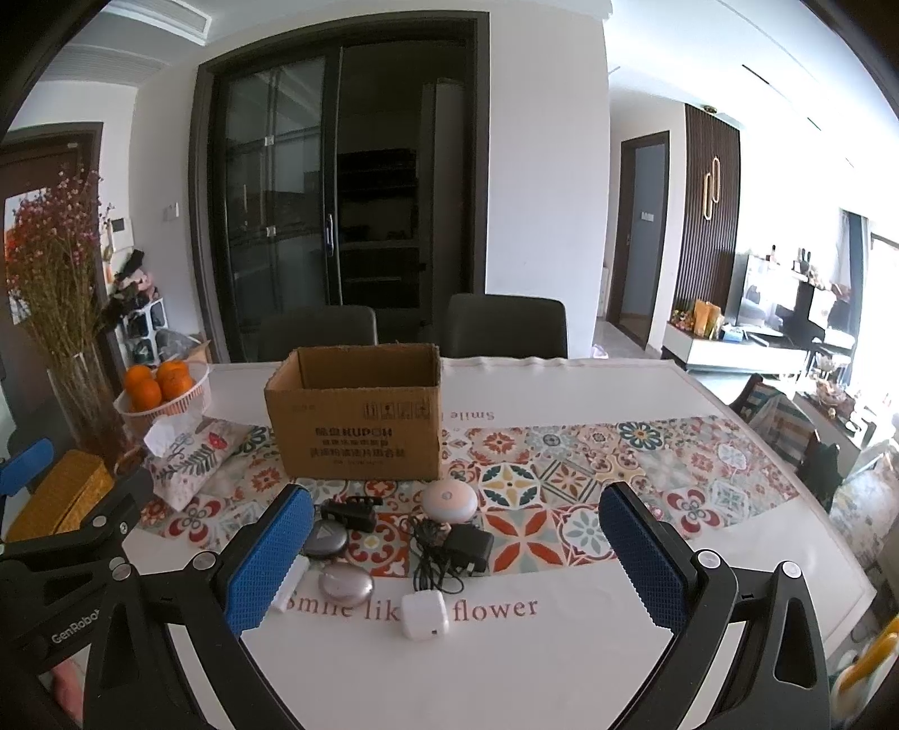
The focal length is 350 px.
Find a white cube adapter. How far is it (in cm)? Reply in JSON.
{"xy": [426, 615], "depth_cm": 27.7}
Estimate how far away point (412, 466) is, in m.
0.466
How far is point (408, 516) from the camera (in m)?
0.426
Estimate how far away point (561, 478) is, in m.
0.490
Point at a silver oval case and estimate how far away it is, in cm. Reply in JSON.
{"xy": [346, 584], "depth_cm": 30.1}
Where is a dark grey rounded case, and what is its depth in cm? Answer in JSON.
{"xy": [325, 541], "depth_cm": 35.2}
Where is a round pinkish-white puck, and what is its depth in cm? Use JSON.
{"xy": [450, 498], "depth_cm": 41.3}
